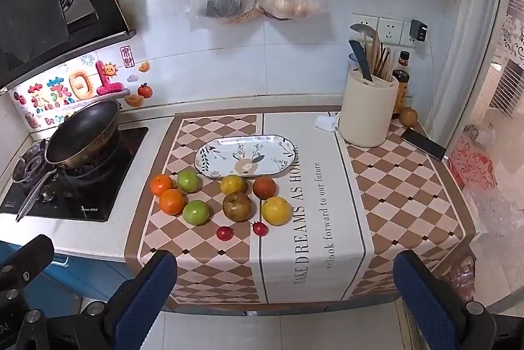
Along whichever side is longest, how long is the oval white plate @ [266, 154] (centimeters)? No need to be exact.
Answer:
28 cm
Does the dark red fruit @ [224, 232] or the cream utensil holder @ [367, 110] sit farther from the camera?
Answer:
the cream utensil holder
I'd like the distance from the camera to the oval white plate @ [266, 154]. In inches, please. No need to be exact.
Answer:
29 in
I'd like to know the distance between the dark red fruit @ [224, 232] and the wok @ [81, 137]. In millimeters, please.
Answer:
662 mm
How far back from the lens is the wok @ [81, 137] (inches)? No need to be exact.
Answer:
28 in
